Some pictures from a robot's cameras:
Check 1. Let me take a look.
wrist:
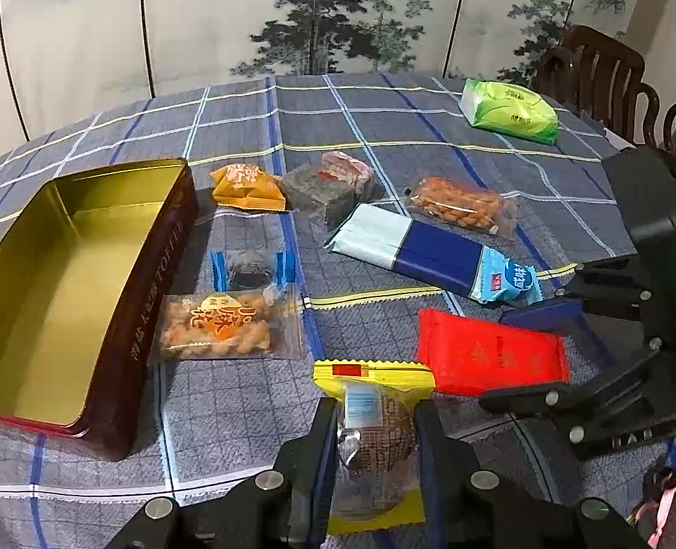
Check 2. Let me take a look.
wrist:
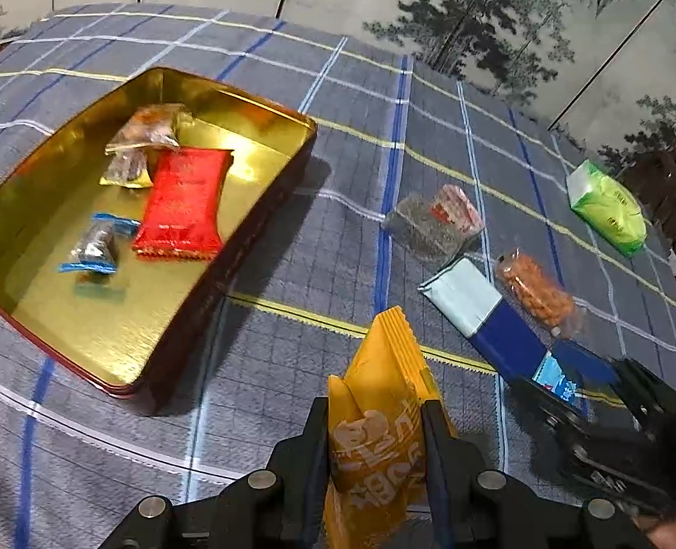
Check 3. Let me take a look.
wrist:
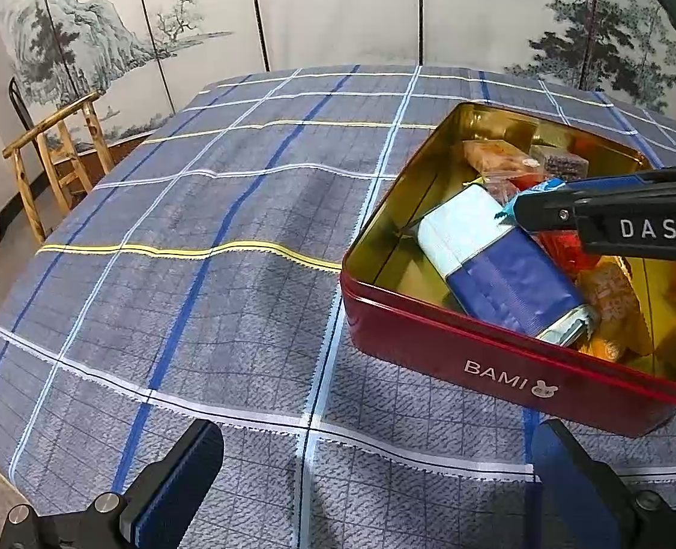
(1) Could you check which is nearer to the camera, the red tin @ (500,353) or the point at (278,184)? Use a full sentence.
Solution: Checking the red tin @ (500,353) against the point at (278,184), the one with less depth is the red tin @ (500,353).
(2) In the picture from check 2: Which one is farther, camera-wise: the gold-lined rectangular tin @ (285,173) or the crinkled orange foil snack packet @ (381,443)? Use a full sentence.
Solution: Of the gold-lined rectangular tin @ (285,173) and the crinkled orange foil snack packet @ (381,443), the more remote from the camera is the gold-lined rectangular tin.
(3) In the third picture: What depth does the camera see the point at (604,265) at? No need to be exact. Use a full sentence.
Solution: Looking through the camera, the point at (604,265) is about 156 mm away.
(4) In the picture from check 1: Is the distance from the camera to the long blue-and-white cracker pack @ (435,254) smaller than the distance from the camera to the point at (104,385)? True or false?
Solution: False
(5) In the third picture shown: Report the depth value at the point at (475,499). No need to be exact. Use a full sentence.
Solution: Judging by eye, the point at (475,499) is 124 mm from the camera.
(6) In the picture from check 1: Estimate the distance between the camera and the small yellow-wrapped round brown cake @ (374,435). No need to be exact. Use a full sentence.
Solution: The small yellow-wrapped round brown cake @ (374,435) lies at roughly 100 mm from the camera.
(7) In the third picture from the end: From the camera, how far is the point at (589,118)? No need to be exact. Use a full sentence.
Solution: From the lens, the point at (589,118) is about 926 mm away.
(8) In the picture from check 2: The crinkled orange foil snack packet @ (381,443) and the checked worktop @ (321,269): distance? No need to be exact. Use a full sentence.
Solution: The estimated distance from the checked worktop @ (321,269) to the crinkled orange foil snack packet @ (381,443) is 177 mm.
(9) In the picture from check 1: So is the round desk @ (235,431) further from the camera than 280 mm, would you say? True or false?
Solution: False
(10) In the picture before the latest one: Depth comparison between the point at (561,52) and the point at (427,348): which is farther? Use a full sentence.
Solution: As for the point at (561,52) and the point at (427,348), the farther away is the point at (561,52).
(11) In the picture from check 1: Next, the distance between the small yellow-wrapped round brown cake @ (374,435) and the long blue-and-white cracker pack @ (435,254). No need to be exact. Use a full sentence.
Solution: The straight-line distance between the small yellow-wrapped round brown cake @ (374,435) and the long blue-and-white cracker pack @ (435,254) is 188 mm.
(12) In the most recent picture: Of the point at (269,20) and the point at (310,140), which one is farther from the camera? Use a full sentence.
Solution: Comparing how far the point at (310,140) and the point at (269,20) are from the camera, the farther is the point at (269,20).
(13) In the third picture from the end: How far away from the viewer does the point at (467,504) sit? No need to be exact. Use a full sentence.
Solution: The point at (467,504) appears at a camera distance of 65 mm.
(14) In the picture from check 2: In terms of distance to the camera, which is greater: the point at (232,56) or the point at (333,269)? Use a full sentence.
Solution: Out of the point at (232,56) and the point at (333,269), the one further from the camera is the point at (232,56).
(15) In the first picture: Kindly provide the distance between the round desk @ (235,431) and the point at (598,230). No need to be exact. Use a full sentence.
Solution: The point at (598,230) lies at a distance from the round desk @ (235,431) of about 399 mm.
